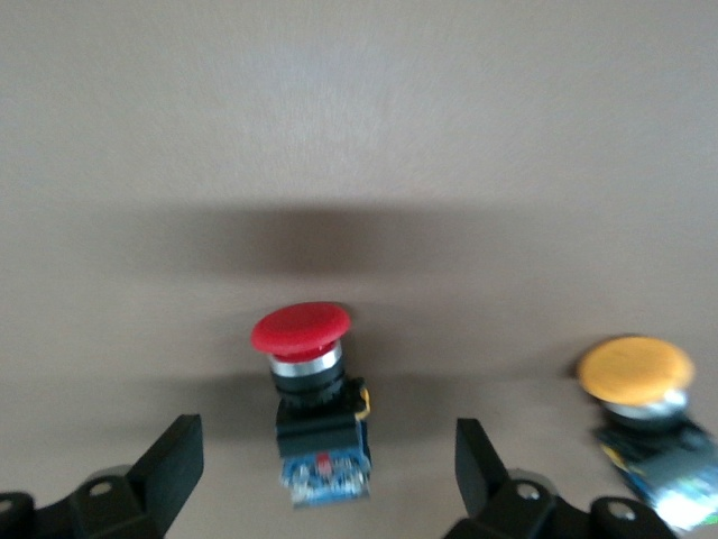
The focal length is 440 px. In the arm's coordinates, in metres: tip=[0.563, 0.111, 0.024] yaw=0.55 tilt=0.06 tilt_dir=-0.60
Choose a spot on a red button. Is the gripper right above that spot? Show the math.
Red button: pixel (300, 376)
Going straight down, the gripper lands at: (333, 421)
Gap right in the picture ≈ -0.013 m
Gap up in the picture ≈ 0.020 m
Picture right, in the arm's axes = (cos(yaw), sin(yaw)) = (cos(0.55), sin(0.55)) = (0.853, 0.523)
Picture up, in the arm's axes = (-sin(yaw), cos(yaw)) = (-0.523, 0.853)
Move = gap right · picture right + gap up · picture up = -0.013 · (0.853, 0.523) + 0.020 · (-0.523, 0.853) = (-0.022, 0.010) m
Goal = tip + move = (0.563, 0.111) + (-0.022, 0.010) = (0.541, 0.121) m
Length of the move = √((-0.022)² + 0.010²) = 0.024 m
Lined up (within 0.02 m)? 0.024 ≥ 0.02, so no
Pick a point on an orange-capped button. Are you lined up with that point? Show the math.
Orange-capped button: pixel (638, 387)
Going straight down, the gripper lands at: (333, 421)
Gap right in the picture ≈ 0.121 m
Gap up in the picture ≈ 0.010 m
Picture right, in the arm's axes = (cos(yaw), sin(yaw)) = (cos(0.55), sin(0.55)) = (0.853, 0.523)
Picture up, in the arm's axes = (-sin(yaw), cos(yaw)) = (-0.523, 0.853)
Move = gap right · picture right + gap up · picture up = 0.121 · (0.853, 0.523) + 0.010 · (-0.523, 0.853) = (0.098, 0.072) m
Goal = tip + move = (0.563, 0.111) + (0.098, 0.072) = (0.661, 0.183) m
Length of the move = √(0.098² + 0.072²) = 0.122 m
Lined up (within 0.02 m)? 0.122 ≥ 0.02, so no
